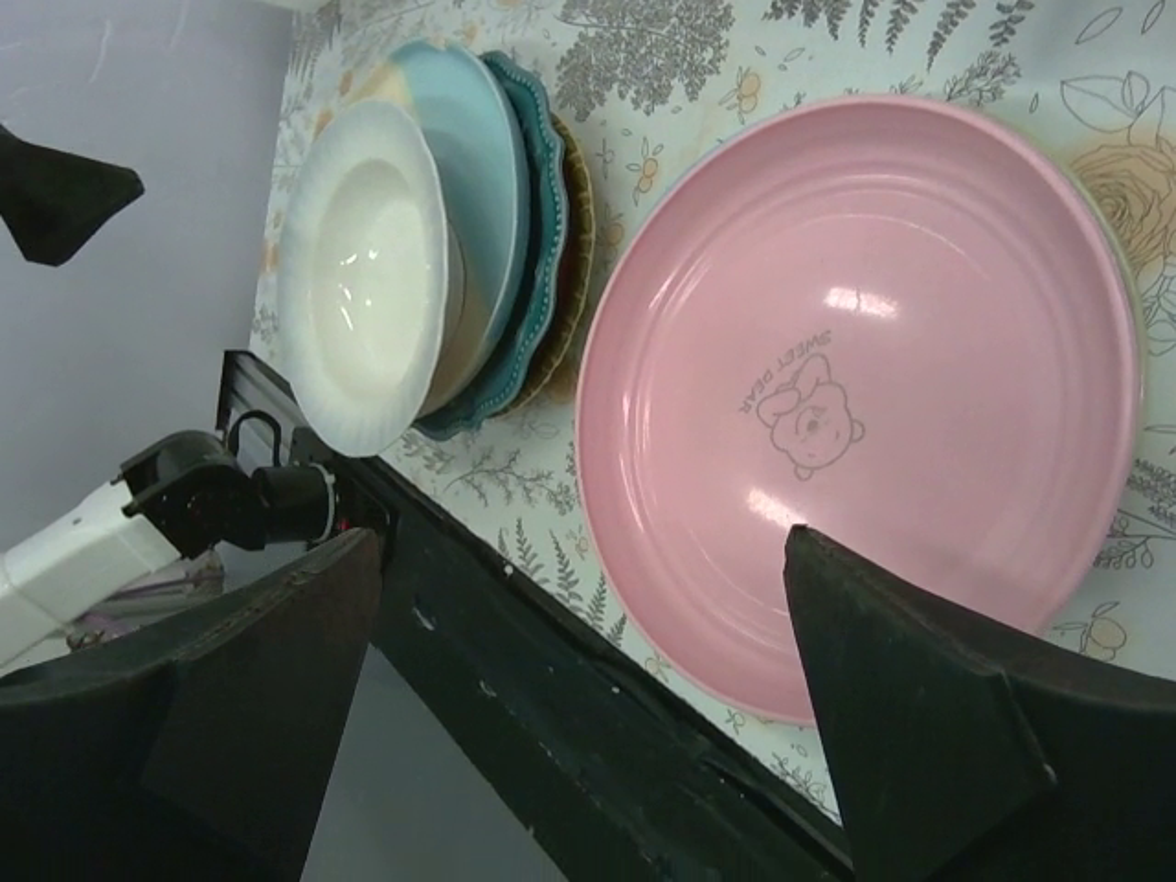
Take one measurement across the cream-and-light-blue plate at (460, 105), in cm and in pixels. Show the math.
Physical size ~ 17.2 cm
Edges: (437, 45), (485, 363)
Size in the image = sqrt((485 - 437)**2 + (363 - 45)**2) = 322 px
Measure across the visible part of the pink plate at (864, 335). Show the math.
Physical size ~ 19.5 cm
Edges: (584, 505), (1123, 284)
Size in the image = sqrt((1123 - 584)**2 + (505 - 284)**2) = 583 px
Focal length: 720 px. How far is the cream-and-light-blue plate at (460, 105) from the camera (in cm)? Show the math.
Distance = focal length * physical size / size in the image = 720 * 17.2 / 322 = 38.5 cm
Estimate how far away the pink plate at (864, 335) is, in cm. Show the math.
Distance = focal length * physical size / size in the image = 720 * 19.5 / 583 = 24.1 cm
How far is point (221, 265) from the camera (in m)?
0.756
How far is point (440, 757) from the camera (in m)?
0.490
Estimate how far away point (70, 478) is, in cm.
74.9
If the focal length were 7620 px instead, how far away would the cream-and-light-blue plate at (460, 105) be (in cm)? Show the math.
Distance = focal length * physical size / size in the image = 7620 * 17.2 / 322 = 407.0 cm
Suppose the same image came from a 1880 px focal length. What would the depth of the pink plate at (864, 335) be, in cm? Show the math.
Distance = focal length * physical size / size in the image = 1880 * 19.5 / 583 = 62.9 cm
